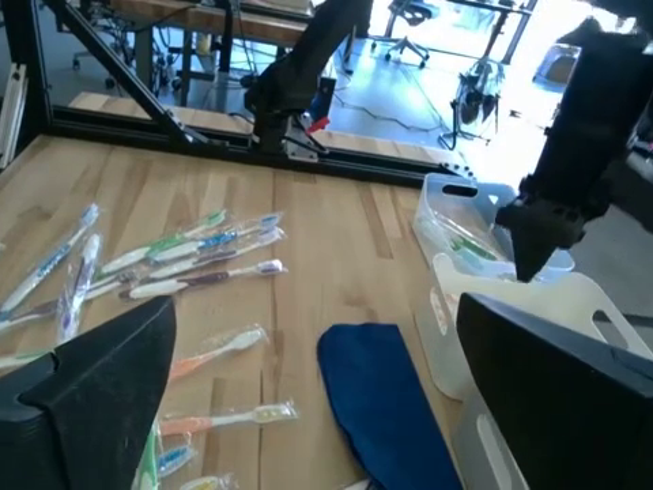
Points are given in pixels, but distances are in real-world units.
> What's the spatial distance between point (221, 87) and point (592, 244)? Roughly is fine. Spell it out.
two thousand three hundred forty-one millimetres
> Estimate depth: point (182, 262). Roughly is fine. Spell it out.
five hundred one millimetres
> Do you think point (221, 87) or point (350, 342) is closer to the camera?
point (350, 342)
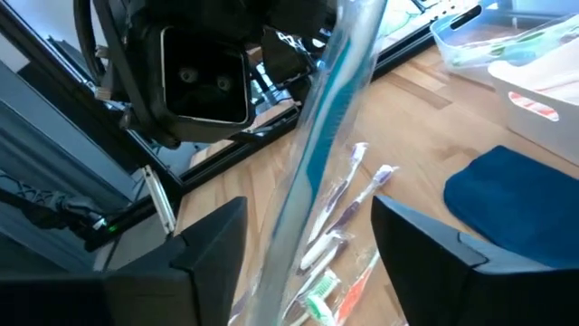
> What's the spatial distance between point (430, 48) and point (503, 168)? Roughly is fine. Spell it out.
three hundred seventy-seven millimetres
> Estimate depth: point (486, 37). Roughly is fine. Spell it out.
five hundred seven millimetres
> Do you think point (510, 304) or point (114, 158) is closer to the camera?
point (510, 304)
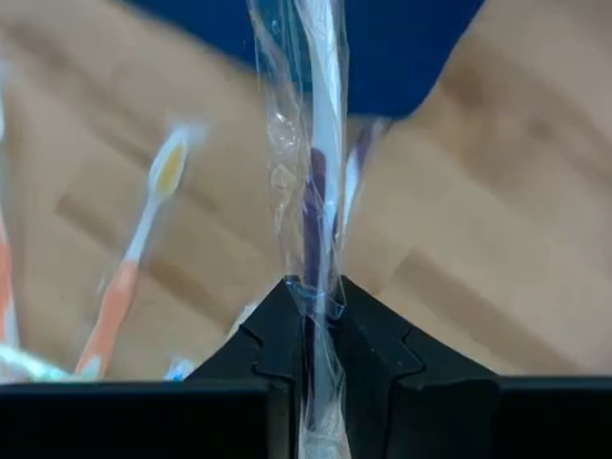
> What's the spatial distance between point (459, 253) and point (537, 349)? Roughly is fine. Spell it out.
sixty-five millimetres
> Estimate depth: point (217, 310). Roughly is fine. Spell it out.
two hundred four millimetres
